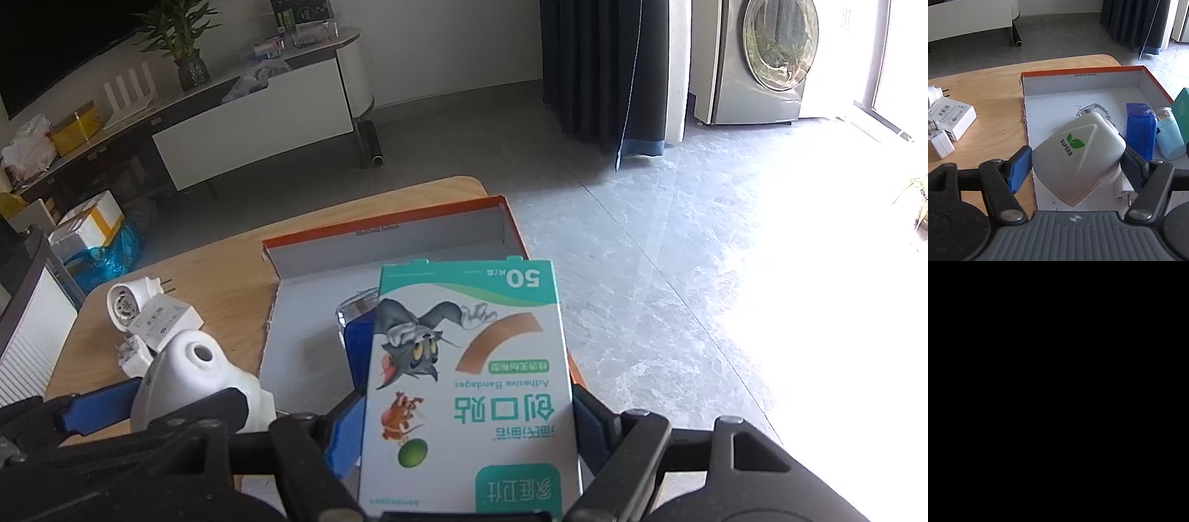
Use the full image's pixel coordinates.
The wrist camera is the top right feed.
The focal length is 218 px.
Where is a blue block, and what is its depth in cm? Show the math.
Position in the image: (1139, 129)
Opposite edges: (1125, 131), (1156, 132)
Span in the image = sqrt((1156 - 1125)**2 + (132 - 131)**2) = 31 px
Actual span ~ 3.5 cm
Distance = focal length * actual span / span in the image = 218 * 3.5 / 31 = 24.6 cm
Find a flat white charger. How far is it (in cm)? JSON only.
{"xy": [953, 116], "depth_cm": 29.9}
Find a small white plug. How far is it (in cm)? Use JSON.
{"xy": [938, 142], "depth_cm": 25.1}
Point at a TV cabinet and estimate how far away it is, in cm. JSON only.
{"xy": [961, 16], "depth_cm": 99.1}
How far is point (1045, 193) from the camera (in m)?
0.252
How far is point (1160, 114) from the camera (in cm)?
31.2
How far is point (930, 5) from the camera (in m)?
0.907
